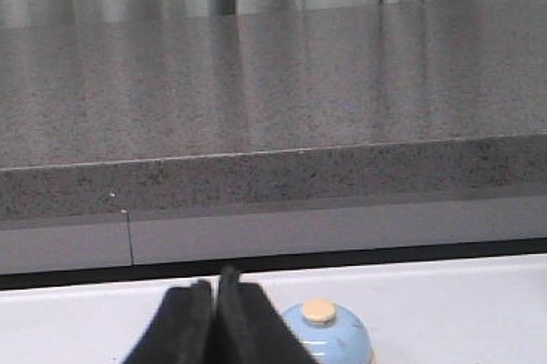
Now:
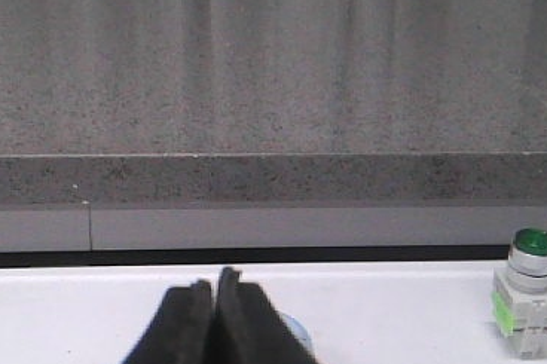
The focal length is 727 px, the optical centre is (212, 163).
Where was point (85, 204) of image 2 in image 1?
[124, 213]
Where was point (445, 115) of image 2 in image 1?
[487, 105]
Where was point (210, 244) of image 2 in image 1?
[256, 252]
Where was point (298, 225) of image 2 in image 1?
[343, 224]
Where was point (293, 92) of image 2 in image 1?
[328, 98]
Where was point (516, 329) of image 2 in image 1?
out of view
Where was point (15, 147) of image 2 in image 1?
[52, 160]
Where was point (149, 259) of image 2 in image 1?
[192, 270]
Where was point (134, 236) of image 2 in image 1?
[175, 246]
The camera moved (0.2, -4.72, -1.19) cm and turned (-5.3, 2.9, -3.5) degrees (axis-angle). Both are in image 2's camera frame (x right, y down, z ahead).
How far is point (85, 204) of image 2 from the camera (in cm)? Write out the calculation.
Match in image 1: (124, 213)
Lens distortion: small
Corrected for the turn = (124, 213) rotated by (5.3, -2.9, 3.5) degrees = (86, 139)
Disparity in y = 139 - 204 = -65 px
Pixels from centre = 139 - 163 = -24 px
Depth = (focal length × move down - pixels from centre × move ahead) / disparity = (727 × (-4.72) - (-24) × (-1.19)) / (-65) = (-3431.44 - 28.56) / (-65) = -3460 / (-65) = 53.2 cm
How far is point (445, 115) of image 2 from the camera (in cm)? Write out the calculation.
Match in image 1: (487, 105)
Lens distortion: small
Corrected for the turn = (487, 105) rotated by (5.3, -2.9, 3.5) degrees = (453, 54)
Disparity in y = 54 - 115 = -61 px
Pixels from centre = 54 - 163 = -109 px
Depth = (focal length × move down - pixels from centre × move ahead) / disparity = (727 × (-4.72) - (-109) × (-1.19)) / (-61) = (-3431.44 - 129.71) / (-61) = -3561.15 / (-61) = 58.4 cm
